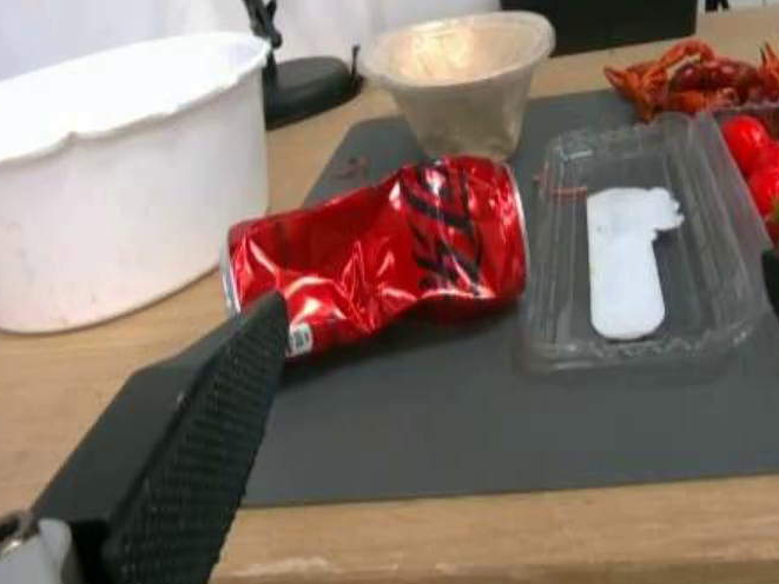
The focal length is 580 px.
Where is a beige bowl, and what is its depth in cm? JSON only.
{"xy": [475, 106], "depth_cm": 38.0}
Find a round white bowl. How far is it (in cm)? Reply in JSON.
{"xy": [79, 188], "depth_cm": 30.3}
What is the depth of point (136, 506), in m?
0.071
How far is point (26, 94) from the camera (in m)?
0.434
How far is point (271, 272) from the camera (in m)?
0.259
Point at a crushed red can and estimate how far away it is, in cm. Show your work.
Pixel: (424, 241)
Edge pixels: (227, 291), (523, 221)
Apparent size = √((523 − 227)² + (291 − 221)²) = 304 px
Physical size ≈ 13.4 cm
Distance = focal length × physical size ÷ apparent size = 580 × 13.4 ÷ 304 = 25.6 cm
